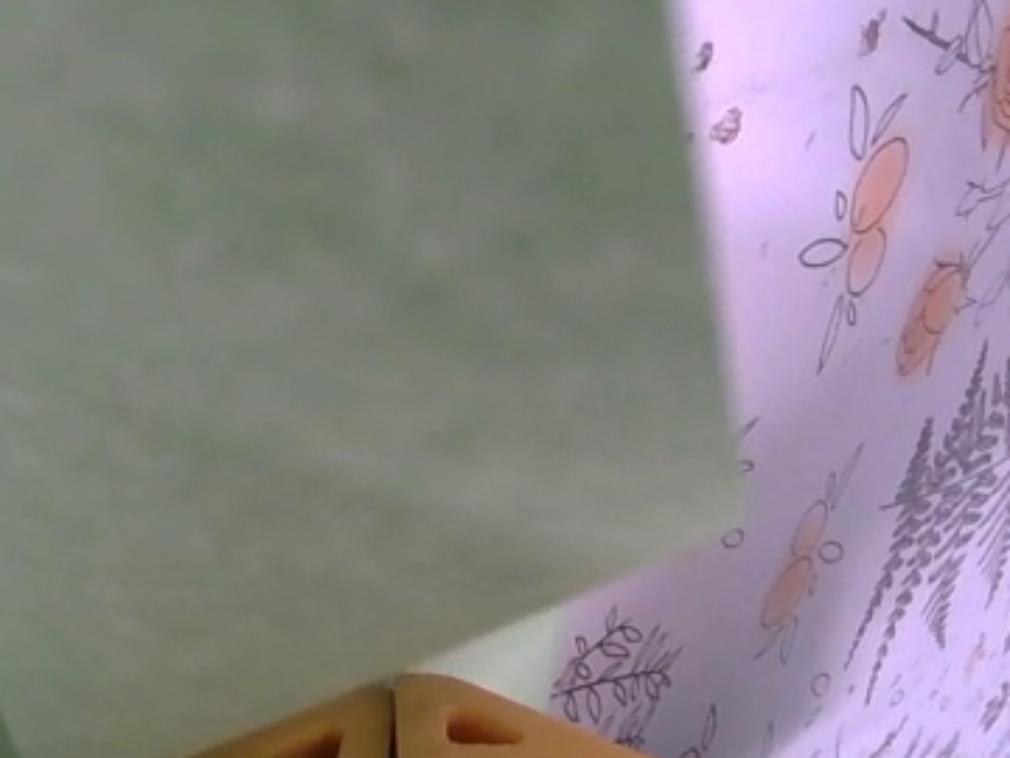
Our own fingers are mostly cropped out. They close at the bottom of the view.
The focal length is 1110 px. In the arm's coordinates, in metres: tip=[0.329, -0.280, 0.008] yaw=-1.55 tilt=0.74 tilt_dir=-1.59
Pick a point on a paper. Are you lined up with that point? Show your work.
Paper: pixel (194, 26)
Spot straight below the gripper: (376, 724)
Gap right in the picture ≈ -0.015 m
Gap up in the picture ≈ 0.062 m
Picture right, in the arm's axes = (cos(yaw), sin(yaw)) = (cos(-1.55), sin(-1.55)) = (0.021, -1.000)
Picture up, in the arm's axes = (-sin(yaw), cos(yaw)) = (1.000, 0.021)
Move = gap right · picture right + gap up · picture up = -0.015 · (0.021, -1.000) + 0.062 · (1.000, 0.021) = (0.062, 0.016) m
New position = tip + move = (0.329, -0.280) + (0.062, 0.016) = (0.391, -0.264) m
Distance to move = √(0.062² + 0.016²) = 0.064 m
Lined up (within 0.02 m)? 0.064 ≥ 0.02, so no
